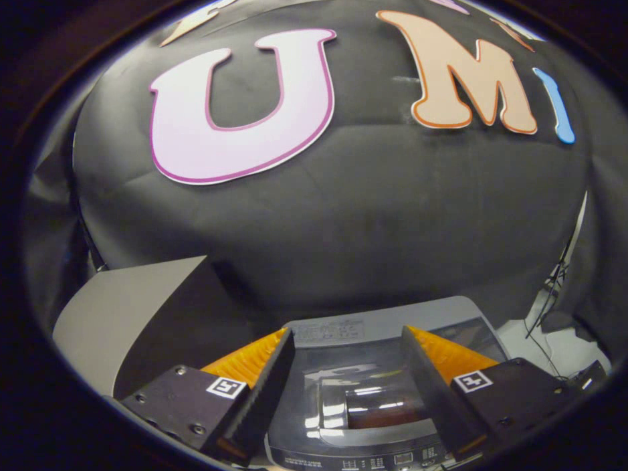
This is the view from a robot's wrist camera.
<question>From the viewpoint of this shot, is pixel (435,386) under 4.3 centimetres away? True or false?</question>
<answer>false</answer>
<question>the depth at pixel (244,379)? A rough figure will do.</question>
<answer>The camera is 8 centimetres from pixel (244,379).</answer>
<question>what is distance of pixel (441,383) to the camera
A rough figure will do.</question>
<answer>Looks like 6 centimetres.</answer>
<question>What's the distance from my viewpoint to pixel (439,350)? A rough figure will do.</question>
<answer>Somewhere near 9 centimetres.</answer>
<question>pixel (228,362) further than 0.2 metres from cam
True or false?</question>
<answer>false</answer>
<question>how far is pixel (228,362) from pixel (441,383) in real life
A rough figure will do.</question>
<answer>approx 11 centimetres</answer>
